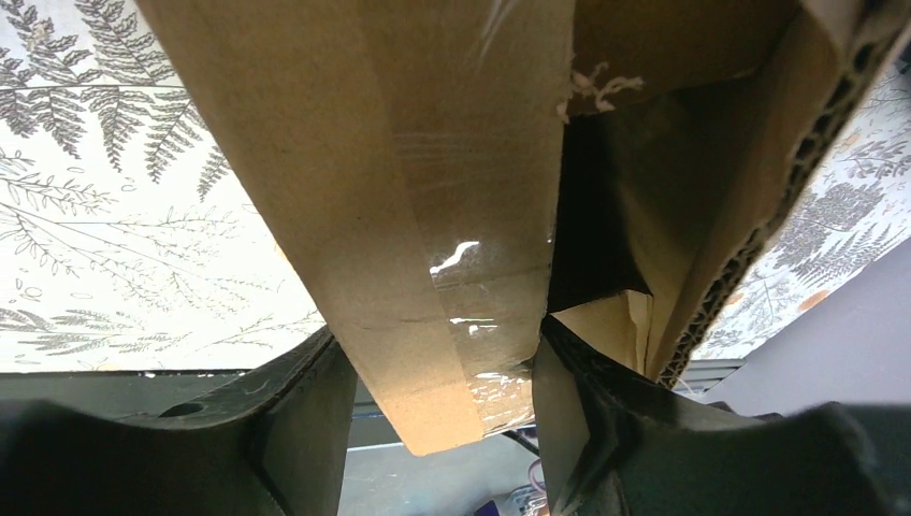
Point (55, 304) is 0.0 in above the table.
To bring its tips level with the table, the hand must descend 3.8 in.
